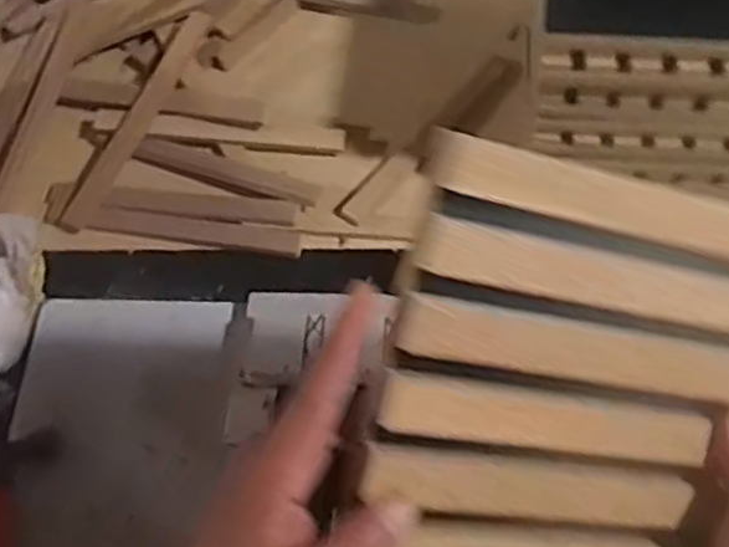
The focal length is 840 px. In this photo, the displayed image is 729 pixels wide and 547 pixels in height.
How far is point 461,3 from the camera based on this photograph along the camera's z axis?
0.849 m

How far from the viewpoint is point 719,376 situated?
360mm

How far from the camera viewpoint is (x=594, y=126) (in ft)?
2.065

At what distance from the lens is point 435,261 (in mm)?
307

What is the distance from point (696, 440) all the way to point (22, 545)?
1.585 ft

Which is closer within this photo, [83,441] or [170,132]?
[83,441]

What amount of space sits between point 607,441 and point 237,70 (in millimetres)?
599

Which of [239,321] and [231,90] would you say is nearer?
[239,321]

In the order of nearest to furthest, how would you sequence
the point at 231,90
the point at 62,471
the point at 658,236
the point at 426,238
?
the point at 426,238
the point at 658,236
the point at 62,471
the point at 231,90

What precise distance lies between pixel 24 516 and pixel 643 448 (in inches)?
18.44

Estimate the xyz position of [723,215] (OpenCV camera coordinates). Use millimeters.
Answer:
(148, -24, 339)

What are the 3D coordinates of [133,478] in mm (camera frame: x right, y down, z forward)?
(-172, 153, 638)

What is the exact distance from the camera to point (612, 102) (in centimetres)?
61.0

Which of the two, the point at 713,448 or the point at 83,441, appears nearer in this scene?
the point at 713,448

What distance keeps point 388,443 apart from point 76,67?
24.18 inches

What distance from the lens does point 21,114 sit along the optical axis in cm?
77.7

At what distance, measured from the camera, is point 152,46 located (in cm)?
84.2

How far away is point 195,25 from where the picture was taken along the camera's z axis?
79.2 centimetres

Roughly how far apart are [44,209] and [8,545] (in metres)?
0.305

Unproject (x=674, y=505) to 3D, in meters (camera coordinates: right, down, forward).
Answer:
(0.138, 0.102, 0.367)

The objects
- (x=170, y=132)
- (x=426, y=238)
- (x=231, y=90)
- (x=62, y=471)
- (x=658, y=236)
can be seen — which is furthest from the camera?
(x=231, y=90)

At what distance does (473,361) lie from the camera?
0.325 metres

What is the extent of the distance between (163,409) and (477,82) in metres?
0.411
